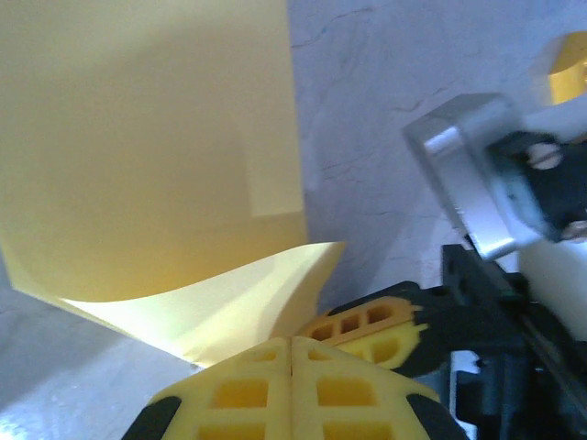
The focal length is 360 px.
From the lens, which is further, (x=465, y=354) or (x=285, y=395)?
(x=465, y=354)

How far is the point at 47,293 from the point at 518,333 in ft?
0.423

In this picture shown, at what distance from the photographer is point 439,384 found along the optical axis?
97mm

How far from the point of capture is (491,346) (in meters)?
0.098

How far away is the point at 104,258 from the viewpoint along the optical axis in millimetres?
100

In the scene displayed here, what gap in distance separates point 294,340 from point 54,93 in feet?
0.281

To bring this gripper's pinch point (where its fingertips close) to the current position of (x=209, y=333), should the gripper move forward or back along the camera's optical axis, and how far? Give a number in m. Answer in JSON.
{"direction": "forward", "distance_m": 0.028}

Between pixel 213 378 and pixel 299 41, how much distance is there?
120mm

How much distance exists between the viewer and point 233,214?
0.411ft

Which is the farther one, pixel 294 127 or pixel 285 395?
pixel 294 127

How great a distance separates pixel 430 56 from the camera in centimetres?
19.1

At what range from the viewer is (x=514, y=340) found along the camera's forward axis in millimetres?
99

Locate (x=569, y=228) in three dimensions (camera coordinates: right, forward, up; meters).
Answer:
(0.066, 0.084, -0.002)

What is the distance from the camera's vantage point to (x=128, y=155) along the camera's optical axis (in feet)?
0.334

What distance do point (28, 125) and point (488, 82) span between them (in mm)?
255

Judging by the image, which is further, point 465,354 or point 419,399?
point 465,354

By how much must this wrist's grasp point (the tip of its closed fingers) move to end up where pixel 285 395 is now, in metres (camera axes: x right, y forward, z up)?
(-0.001, -0.029, 0.004)

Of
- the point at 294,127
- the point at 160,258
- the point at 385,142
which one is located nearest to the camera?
the point at 160,258

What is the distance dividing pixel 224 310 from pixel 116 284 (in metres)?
0.036

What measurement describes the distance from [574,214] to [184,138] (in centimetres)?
10.6

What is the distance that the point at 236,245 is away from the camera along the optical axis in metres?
0.127

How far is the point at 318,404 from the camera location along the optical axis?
6.2 centimetres

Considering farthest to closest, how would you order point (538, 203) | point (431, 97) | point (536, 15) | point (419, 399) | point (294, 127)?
point (536, 15)
point (431, 97)
point (294, 127)
point (538, 203)
point (419, 399)

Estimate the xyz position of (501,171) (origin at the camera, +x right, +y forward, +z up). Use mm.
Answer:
(51, 86, 12)

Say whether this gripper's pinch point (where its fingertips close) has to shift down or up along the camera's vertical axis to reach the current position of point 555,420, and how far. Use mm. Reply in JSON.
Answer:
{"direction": "down", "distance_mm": 17}

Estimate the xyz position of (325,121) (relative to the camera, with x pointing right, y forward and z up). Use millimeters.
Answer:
(15, 148, 41)

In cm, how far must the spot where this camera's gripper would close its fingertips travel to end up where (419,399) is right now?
3.8
